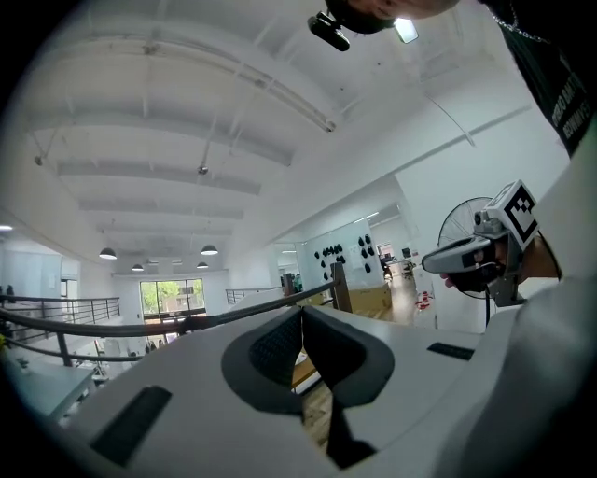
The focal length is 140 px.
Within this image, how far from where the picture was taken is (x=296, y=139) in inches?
95.92

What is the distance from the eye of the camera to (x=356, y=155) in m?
1.76

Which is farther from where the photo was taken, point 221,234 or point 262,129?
point 221,234

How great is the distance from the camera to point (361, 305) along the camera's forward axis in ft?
10.21

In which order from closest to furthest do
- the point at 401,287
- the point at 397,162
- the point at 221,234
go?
the point at 397,162 < the point at 401,287 < the point at 221,234

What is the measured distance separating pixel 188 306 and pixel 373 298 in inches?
264.73

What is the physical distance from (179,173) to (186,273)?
4.09 meters

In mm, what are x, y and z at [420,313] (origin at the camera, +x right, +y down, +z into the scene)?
(1421, 891, 1247)

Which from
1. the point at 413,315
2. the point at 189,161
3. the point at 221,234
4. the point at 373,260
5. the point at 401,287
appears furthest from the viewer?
the point at 221,234

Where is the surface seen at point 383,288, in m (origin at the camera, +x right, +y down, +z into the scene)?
(1.871, 1.140, 2.778)

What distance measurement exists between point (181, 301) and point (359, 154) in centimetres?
743.4

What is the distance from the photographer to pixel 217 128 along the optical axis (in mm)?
1812

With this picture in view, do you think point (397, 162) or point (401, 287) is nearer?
point (397, 162)

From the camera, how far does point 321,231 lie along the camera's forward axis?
4671mm

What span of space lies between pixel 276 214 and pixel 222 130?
2.01 meters

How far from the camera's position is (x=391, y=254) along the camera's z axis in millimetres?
6045

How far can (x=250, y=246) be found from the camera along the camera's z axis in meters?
4.25

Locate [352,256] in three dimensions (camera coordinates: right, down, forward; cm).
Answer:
(148.6, 52.3, 386.0)

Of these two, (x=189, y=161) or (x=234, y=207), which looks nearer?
(x=189, y=161)

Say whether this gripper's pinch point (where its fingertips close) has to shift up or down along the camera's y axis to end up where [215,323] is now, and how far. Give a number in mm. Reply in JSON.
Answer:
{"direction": "down", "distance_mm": 481}

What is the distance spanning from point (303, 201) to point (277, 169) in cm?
134.2

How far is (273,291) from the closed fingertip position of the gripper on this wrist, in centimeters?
302.5

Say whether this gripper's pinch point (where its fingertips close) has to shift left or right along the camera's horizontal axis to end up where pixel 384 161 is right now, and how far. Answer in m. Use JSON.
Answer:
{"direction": "right", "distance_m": 1.052}

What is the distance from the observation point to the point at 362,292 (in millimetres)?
3135

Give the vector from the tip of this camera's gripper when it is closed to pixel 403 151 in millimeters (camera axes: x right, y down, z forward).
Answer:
(1219, -1079, 1186)

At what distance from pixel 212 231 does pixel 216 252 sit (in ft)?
5.49

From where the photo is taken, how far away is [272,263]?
4.11m
